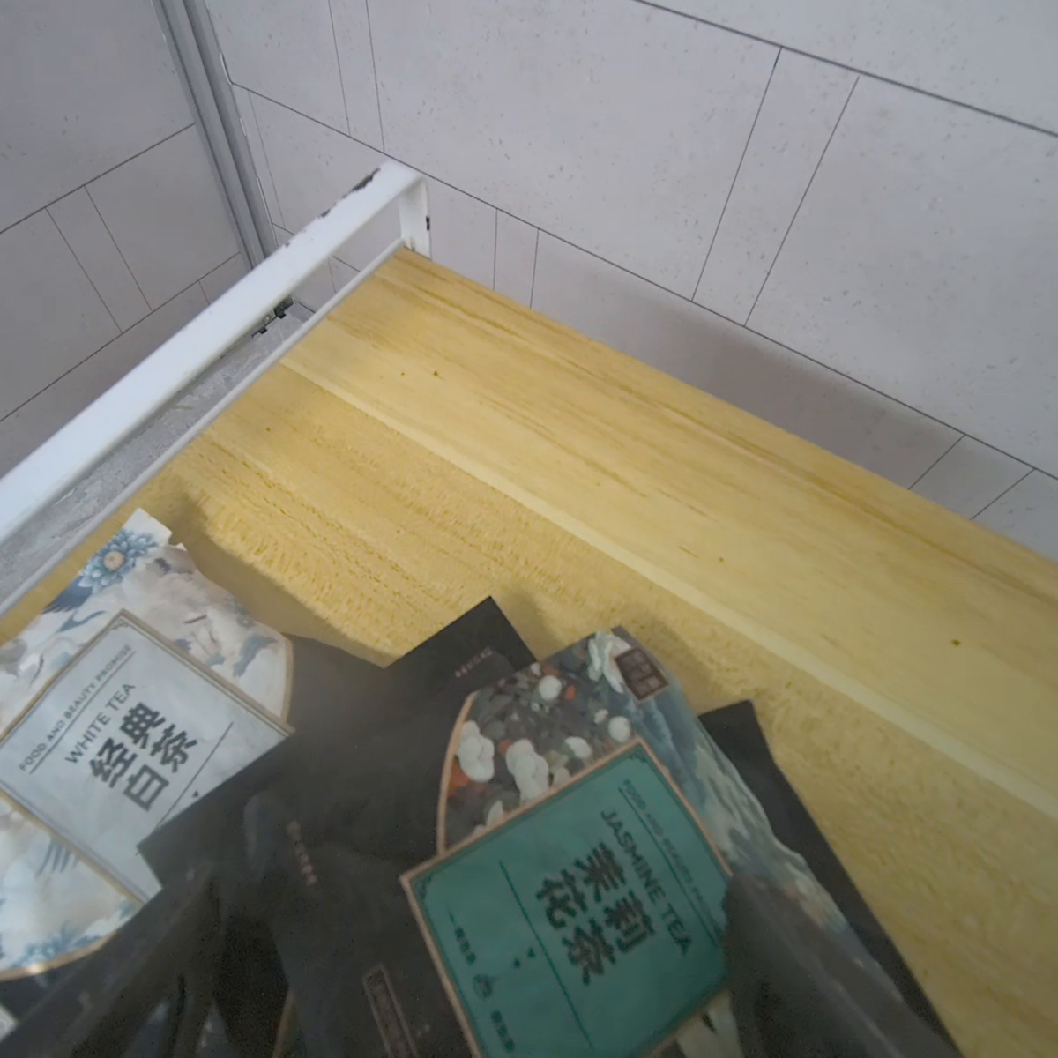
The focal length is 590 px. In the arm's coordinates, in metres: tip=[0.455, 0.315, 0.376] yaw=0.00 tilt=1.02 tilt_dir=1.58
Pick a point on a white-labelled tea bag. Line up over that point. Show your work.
White-labelled tea bag: at (106, 743)
Going straight down, the gripper lands at: (471, 900)
Offset right in the picture ~ -0.072 m
Offset up in the picture ~ 0.025 m
Picture right, in the arm's axes = (cos(yaw), sin(yaw)) = (cos(0.00), sin(0.00)) = (1.000, 0.000)
Picture up, in the arm's axes = (-sin(yaw), cos(yaw)) = (0.000, 1.000)
Move = offset right * picture right + offset up * picture up = -0.072 * (1.000, 0.000) + 0.025 * (0.000, 1.000) = (-0.072, 0.025) m
Target = tip + move = (0.455, 0.315) + (-0.072, 0.025) = (0.383, 0.340) m
Length of the move = sqrt((-0.072)**2 + 0.025**2) = 0.076 m
Lined up already (within 0.02 m)? 0.076 >= 0.02, so no
